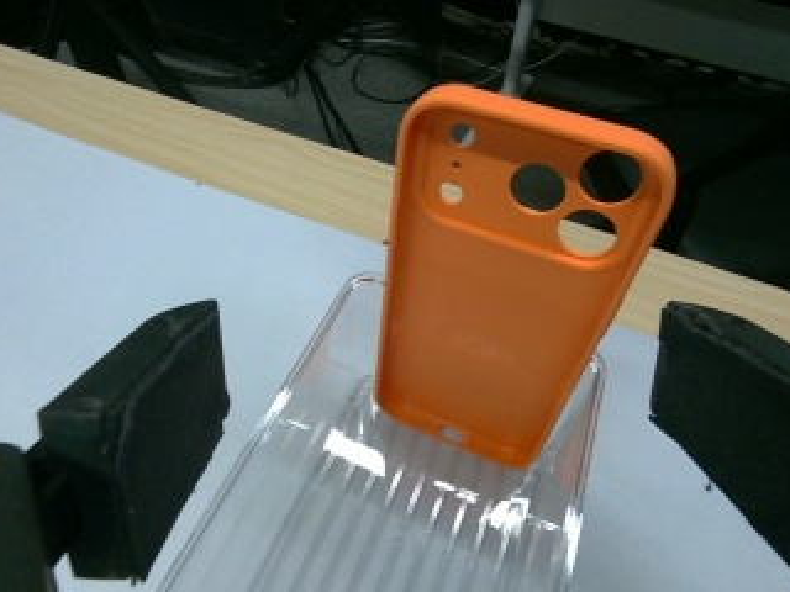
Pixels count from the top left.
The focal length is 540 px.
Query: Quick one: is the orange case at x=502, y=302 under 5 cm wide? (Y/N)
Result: N
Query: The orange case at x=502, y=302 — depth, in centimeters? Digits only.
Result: 18.6
